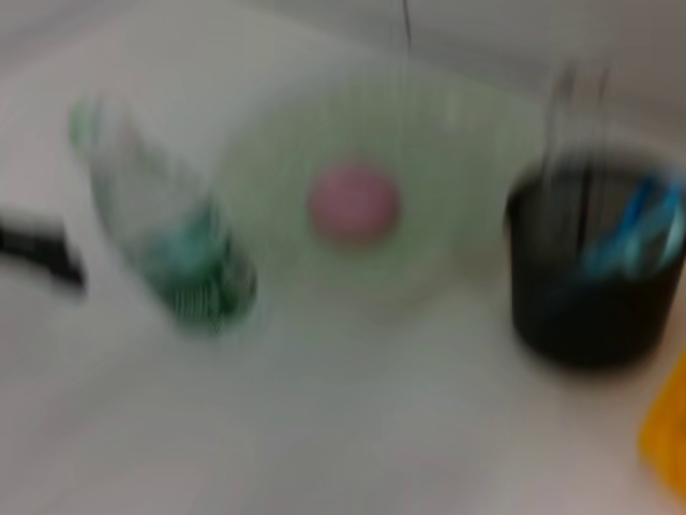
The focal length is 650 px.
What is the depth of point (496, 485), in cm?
32.4
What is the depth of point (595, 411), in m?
0.339
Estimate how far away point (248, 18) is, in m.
0.702
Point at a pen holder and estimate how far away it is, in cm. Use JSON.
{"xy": [585, 289], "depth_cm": 31.0}
